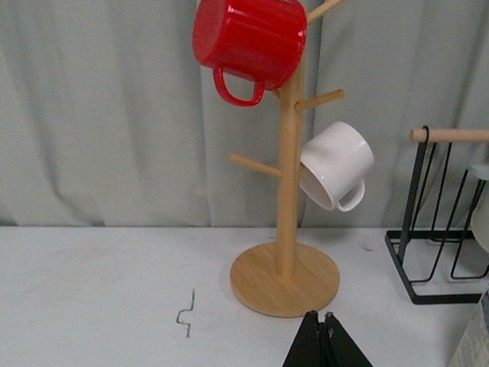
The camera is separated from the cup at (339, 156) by 0.437 metres.
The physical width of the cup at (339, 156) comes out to 0.086 metres.
